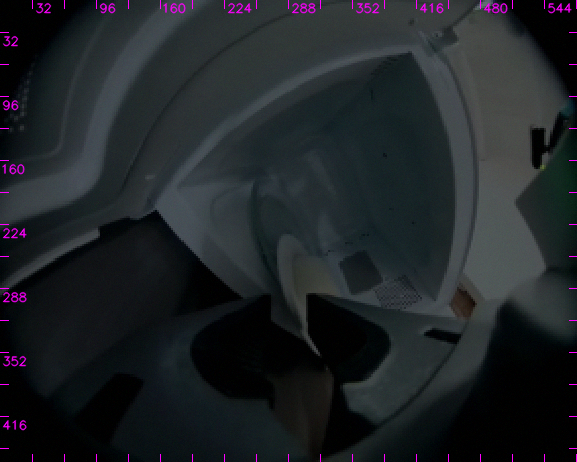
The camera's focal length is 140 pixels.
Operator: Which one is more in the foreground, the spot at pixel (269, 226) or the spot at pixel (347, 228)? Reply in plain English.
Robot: The closer one is the spot at pixel (269, 226).
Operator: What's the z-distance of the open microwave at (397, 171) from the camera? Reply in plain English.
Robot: Its depth is about 15.4 centimetres.
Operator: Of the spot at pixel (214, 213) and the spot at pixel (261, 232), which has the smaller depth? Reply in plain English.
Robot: The closer one is the spot at pixel (214, 213).
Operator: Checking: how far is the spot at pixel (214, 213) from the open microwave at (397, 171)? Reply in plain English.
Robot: I get 22.8 centimetres.
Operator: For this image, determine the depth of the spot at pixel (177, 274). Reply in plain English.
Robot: It's about 8.9 centimetres away.
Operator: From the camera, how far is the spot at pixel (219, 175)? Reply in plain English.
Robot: Depth: 11.4 centimetres.
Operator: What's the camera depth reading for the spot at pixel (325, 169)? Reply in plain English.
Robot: That's 30.9 centimetres.
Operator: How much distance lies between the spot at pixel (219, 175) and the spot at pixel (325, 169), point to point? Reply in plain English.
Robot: Roughly 26.4 centimetres in a straight line.
